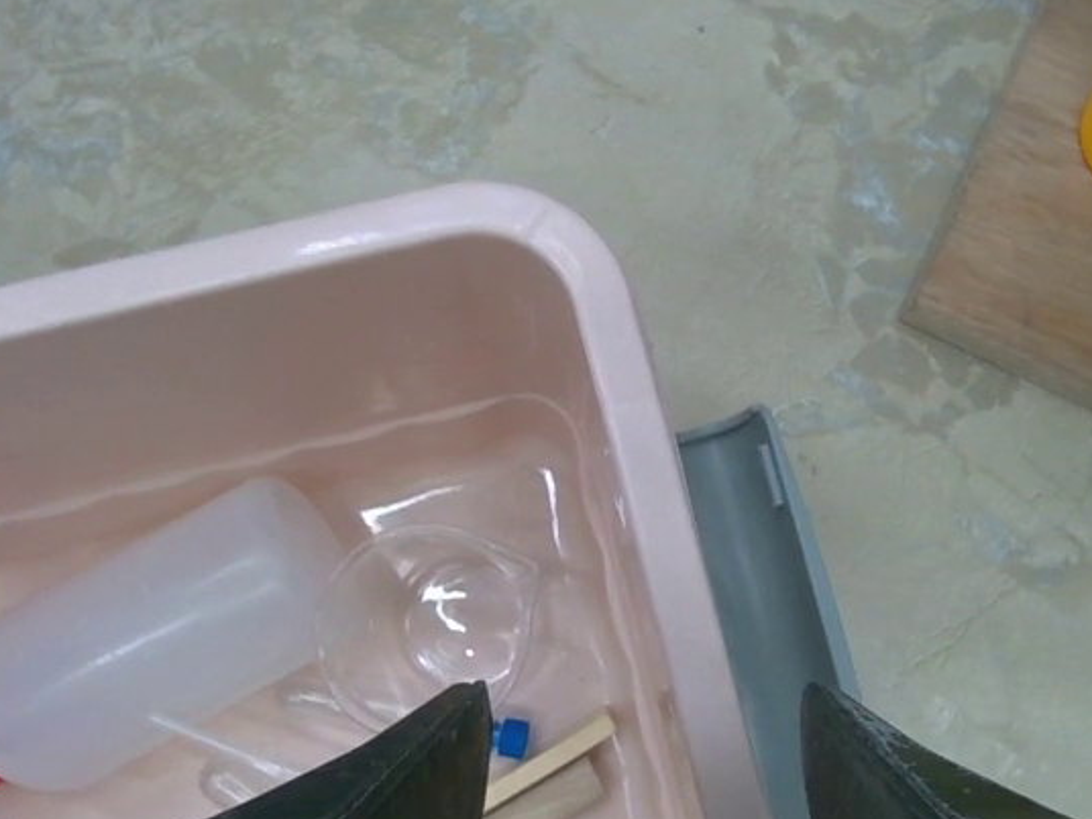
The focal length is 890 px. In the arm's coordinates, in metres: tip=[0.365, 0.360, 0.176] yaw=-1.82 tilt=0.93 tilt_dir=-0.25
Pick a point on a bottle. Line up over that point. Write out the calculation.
Bottle: at (153, 640)
Going straight down, the gripper lands at: (643, 678)
Gap right in the image ≈ -0.143 m
Gap up in the image ≈ 0.011 m
Image right, in the arm's axes = (cos(yaw), sin(yaw)) = (cos(-1.82), sin(-1.82)) = (-0.247, -0.969)
Image up, in the arm's axes = (-sin(yaw), cos(yaw)) = (0.969, -0.247)
Move = gap right · image right + gap up · image up = -0.143 · (-0.247, -0.969) + 0.011 · (0.969, -0.247) = (0.046, 0.136) m
New position = tip + move = (0.365, 0.360) + (0.046, 0.136) = (0.411, 0.496) m
Length of the move = √(0.046² + 0.136²) = 0.144 m
Already lined up (within 0.02 m)? 0.144 ≥ 0.02, so no
